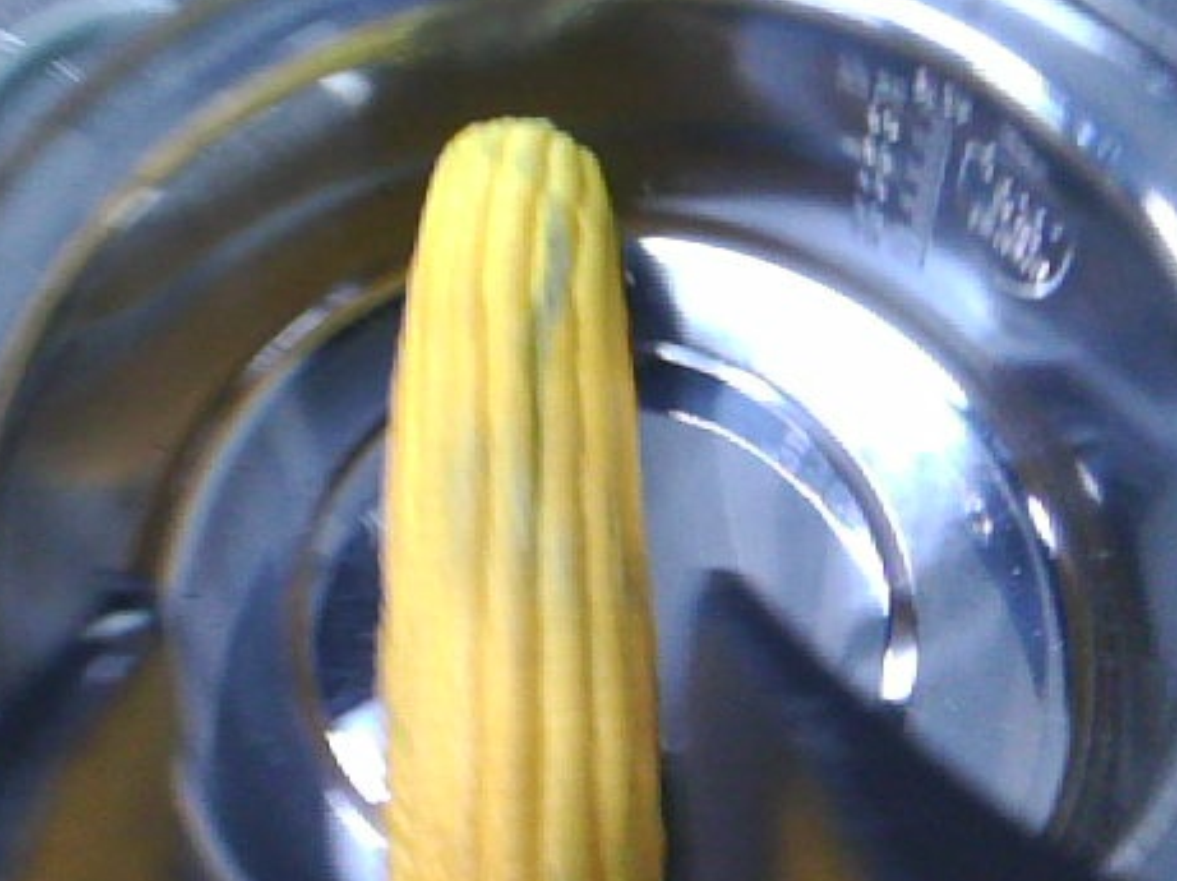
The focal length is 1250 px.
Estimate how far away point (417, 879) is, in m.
0.200
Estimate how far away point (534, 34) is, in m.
0.277
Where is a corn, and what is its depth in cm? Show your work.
Pixel: (519, 649)
Opposite edges: (385, 548), (641, 538)
Size in pixels = sqrt((641 - 385)^2 + (548 - 538)^2) = 256 px
True size ≈ 4.6 cm
Distance = focal length * true size / size in pixels = 1250 * 4.6 / 256 = 22.5 cm
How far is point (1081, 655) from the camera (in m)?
0.238
